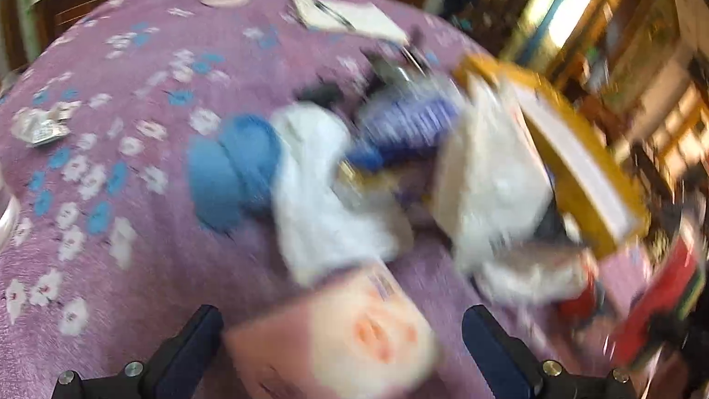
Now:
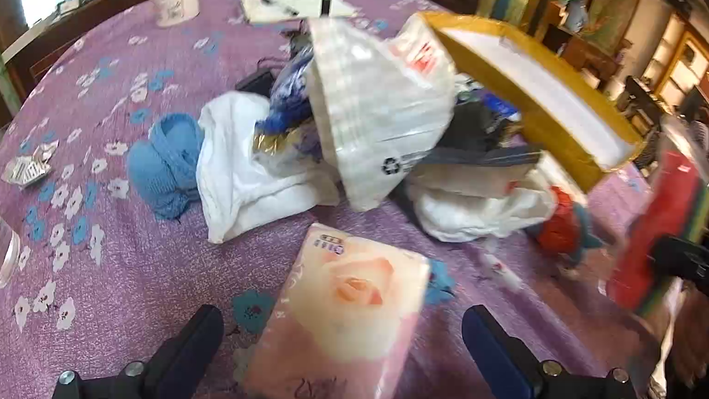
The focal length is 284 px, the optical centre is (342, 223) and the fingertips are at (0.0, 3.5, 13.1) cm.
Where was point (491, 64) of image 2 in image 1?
[533, 122]
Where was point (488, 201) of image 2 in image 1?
[535, 271]
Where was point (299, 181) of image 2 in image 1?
[382, 227]
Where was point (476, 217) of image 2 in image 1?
[523, 285]
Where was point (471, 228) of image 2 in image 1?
[516, 293]
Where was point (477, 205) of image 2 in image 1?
[526, 274]
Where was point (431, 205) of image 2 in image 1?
[491, 268]
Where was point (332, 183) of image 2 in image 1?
[411, 233]
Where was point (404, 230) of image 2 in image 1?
[462, 287]
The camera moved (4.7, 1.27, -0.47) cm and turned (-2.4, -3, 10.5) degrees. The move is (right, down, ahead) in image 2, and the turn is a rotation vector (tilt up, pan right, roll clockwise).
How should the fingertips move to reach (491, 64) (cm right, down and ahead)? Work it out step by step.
In image 1: (533, 122)
Lens distortion: too large to triangulate
Depth by eye ≈ 22.6 cm
Right of the camera ≈ 15.1 cm
Down from the camera ≈ -16.1 cm
Offset = (right, down, depth) − fingertips = (15.1, -16.1, 22.6) − (0.0, 3.5, 13.1) = (15.1, -19.6, 9.5) cm
Is that point where the fingertips would close? no
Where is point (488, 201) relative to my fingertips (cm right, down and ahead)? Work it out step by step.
In image 1: (535, 271)
Lens distortion: too large to triangulate
Depth by eye ≈ 14.1 cm
Right of the camera ≈ 8.0 cm
Down from the camera ≈ -1.2 cm
Offset = (right, down, depth) − fingertips = (8.0, -1.2, 14.1) − (0.0, 3.5, 13.1) = (8.0, -4.7, 1.0) cm
Is that point where the fingertips would close? no
